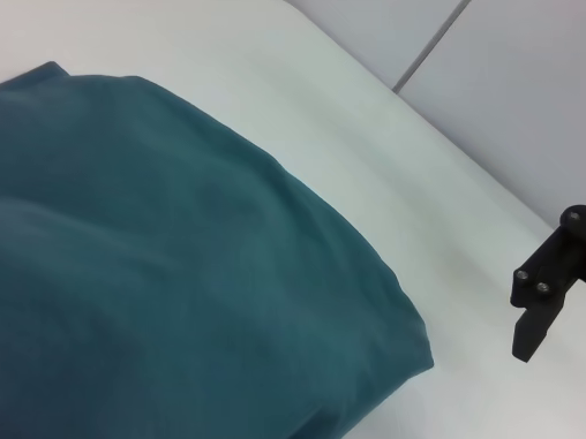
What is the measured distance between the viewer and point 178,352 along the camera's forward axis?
0.232 m

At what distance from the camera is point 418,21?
2.531 feet

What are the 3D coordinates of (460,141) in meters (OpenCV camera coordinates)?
(0.187, -0.088, 0.795)

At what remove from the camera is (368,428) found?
0.355 m

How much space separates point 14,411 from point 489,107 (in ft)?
2.173

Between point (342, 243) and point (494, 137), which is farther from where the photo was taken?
point (494, 137)

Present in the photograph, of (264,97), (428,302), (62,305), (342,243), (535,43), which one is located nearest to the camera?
(62,305)

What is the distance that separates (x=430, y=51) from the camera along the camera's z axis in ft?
2.549

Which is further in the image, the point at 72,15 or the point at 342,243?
the point at 72,15

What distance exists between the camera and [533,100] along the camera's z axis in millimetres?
745

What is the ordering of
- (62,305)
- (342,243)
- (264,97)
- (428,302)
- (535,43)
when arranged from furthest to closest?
1. (535,43)
2. (264,97)
3. (428,302)
4. (342,243)
5. (62,305)

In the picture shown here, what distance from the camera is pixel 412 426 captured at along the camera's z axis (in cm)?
37.6

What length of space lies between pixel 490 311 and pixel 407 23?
37.5 cm

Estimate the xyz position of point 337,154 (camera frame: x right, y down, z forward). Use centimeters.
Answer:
(3.7, -5.4, 58.6)

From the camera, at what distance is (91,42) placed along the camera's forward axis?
48.4cm

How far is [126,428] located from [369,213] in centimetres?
35.6

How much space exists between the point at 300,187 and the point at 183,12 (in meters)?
0.304

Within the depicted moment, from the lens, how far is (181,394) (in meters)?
0.222

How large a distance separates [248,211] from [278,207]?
0.090 feet

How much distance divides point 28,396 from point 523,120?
659 mm

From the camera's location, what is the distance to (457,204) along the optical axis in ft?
2.177

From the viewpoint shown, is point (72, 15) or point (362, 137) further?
point (362, 137)

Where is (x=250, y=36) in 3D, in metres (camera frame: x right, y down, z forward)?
(-0.040, -0.174, 0.674)
